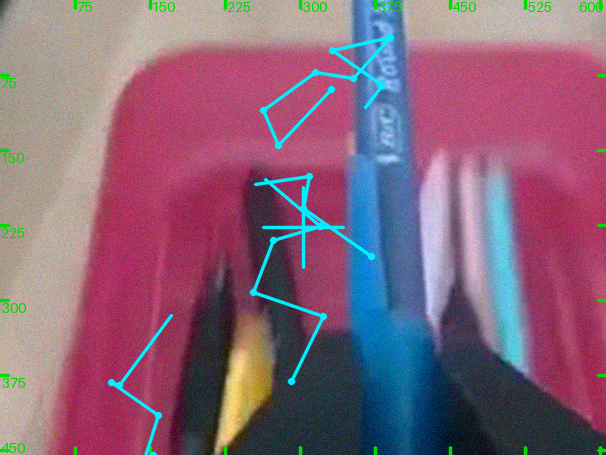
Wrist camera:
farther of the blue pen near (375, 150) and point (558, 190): Point (558, 190)
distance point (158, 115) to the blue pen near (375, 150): 14.0 cm
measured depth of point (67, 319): 24.8 cm
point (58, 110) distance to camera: 29.7 cm
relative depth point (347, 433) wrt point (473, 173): -17.0 cm
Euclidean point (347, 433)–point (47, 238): 20.2 cm
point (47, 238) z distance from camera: 26.5 cm
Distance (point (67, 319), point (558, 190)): 14.0 cm
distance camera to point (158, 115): 25.0 cm
